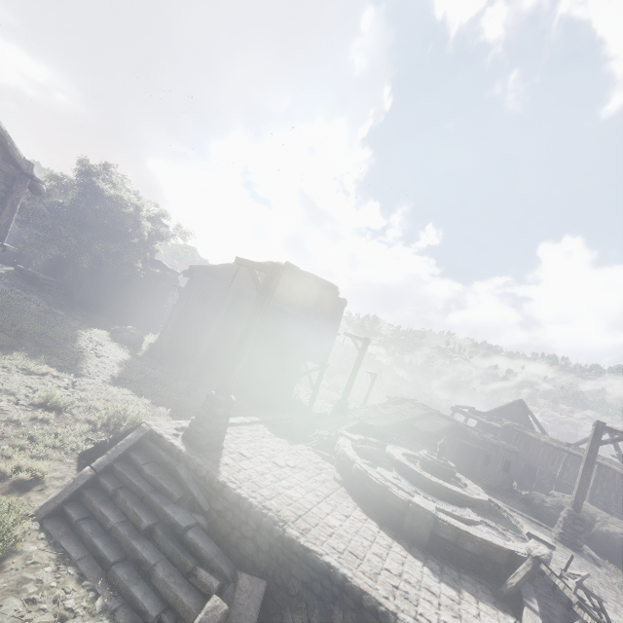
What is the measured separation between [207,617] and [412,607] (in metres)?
3.10

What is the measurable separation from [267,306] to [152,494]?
4604 mm

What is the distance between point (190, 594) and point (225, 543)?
0.96 metres

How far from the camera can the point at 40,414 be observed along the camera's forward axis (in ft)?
29.1

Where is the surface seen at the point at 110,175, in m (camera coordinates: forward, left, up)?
(23.12, 14.92, 10.08)

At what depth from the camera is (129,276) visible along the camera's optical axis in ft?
97.4

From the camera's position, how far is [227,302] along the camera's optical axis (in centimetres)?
2234

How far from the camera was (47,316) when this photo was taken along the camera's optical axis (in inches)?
691

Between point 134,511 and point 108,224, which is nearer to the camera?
point 134,511

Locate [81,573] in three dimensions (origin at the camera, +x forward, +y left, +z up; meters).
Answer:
(4.94, 3.65, -4.16)

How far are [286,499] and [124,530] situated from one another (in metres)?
2.99

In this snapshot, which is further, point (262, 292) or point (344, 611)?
point (262, 292)

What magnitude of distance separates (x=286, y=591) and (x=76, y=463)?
581 centimetres

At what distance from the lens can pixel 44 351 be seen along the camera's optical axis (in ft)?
43.8

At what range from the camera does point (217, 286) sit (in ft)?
80.4

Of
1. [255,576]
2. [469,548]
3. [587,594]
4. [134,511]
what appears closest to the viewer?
[255,576]

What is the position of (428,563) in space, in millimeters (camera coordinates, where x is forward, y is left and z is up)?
(6406, -2412, -5175)

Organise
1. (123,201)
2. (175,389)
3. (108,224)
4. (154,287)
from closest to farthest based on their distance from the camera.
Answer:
(175,389) < (123,201) < (108,224) < (154,287)

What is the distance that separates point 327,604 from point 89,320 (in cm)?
2296

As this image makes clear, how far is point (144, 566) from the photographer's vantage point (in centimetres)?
506

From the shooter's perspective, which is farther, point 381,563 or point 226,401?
point 226,401

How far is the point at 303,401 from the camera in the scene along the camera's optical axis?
2730 centimetres

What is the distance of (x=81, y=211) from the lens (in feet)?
73.4
